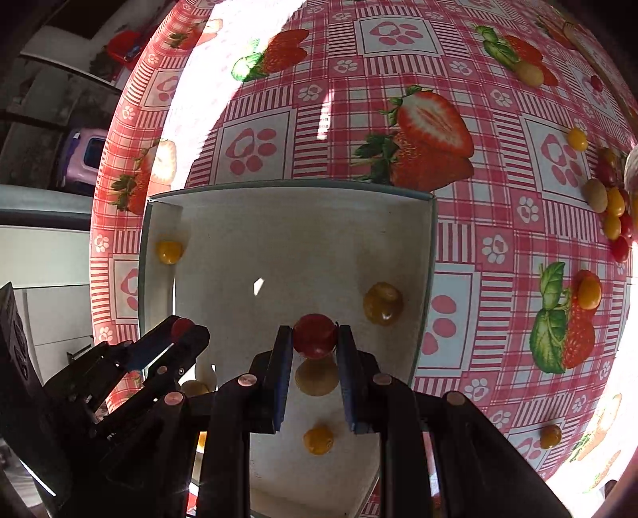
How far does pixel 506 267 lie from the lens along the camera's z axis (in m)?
0.12

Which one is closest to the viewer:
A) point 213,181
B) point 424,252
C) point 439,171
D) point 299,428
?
point 424,252

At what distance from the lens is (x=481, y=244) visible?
0.410ft

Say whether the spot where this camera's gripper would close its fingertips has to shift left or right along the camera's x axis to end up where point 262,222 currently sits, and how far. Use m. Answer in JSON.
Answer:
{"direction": "left", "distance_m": 0.036}

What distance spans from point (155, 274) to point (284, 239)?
4.84 inches

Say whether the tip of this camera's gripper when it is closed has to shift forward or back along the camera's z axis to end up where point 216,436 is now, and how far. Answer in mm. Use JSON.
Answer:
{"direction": "back", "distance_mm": 80}

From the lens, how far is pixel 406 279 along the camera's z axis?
137mm

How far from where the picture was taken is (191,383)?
6.82 inches

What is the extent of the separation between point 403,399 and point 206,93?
29.8 centimetres

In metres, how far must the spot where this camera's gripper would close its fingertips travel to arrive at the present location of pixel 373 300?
0.04

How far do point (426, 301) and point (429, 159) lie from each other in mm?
92

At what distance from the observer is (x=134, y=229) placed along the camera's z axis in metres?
0.20

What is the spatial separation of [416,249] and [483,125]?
4.30 inches

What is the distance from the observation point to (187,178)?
0.20 meters

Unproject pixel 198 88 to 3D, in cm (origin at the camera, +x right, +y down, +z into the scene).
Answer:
(-12.8, -20.5, 19.5)

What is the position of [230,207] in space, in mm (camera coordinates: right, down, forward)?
(-62, -48, 173)

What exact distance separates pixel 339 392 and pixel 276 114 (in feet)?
0.70

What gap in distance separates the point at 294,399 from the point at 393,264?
11.6cm

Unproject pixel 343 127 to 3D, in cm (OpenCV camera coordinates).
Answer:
(2.2, -10.2, 15.0)

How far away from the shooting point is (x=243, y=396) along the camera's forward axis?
0.07 m

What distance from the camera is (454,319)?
0.13 meters

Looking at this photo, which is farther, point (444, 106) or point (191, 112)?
point (191, 112)

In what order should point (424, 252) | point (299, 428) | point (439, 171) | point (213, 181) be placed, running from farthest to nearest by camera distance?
1. point (213, 181)
2. point (299, 428)
3. point (439, 171)
4. point (424, 252)

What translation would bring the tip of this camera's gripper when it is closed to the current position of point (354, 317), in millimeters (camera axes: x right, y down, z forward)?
(24, -8, 18)

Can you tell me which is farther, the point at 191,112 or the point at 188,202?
the point at 191,112

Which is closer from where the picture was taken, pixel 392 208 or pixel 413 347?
pixel 413 347

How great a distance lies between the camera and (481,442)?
4.4 cm
